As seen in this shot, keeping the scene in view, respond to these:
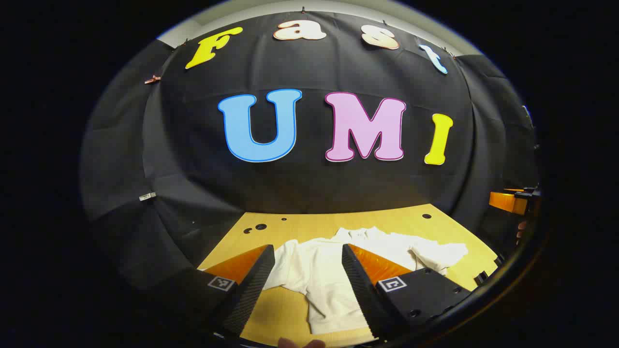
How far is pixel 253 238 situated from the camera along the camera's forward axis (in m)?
0.59

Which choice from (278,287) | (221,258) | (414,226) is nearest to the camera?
(278,287)

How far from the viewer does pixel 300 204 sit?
2.379 ft

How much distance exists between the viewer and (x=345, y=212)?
0.75 metres

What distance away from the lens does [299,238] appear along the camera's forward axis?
584mm

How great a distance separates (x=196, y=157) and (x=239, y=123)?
1.009 ft

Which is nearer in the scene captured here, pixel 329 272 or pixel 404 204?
pixel 329 272

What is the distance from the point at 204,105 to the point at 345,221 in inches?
34.98

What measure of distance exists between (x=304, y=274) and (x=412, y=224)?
0.55m

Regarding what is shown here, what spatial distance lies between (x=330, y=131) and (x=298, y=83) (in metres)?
0.24

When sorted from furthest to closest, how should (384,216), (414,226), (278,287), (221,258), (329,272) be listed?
(384,216) → (414,226) → (221,258) → (329,272) → (278,287)

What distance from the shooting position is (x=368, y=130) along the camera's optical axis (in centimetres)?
53.7

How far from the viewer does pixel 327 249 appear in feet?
1.60

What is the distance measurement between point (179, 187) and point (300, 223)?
0.66 metres

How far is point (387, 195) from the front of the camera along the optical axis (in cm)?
68.0

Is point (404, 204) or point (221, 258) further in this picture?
point (404, 204)

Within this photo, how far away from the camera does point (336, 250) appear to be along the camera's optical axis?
48.5 cm

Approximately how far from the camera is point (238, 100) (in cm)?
49.8

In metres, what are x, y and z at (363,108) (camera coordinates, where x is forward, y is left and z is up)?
(0.501, -0.206, 0.289)

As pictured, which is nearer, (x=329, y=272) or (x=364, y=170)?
(x=329, y=272)

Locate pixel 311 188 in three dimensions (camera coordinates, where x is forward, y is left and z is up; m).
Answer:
(0.674, -0.013, -0.058)

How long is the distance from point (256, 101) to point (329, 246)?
2.213 feet

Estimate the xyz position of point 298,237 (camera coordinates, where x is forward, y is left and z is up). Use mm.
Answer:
(590, 41, -284)
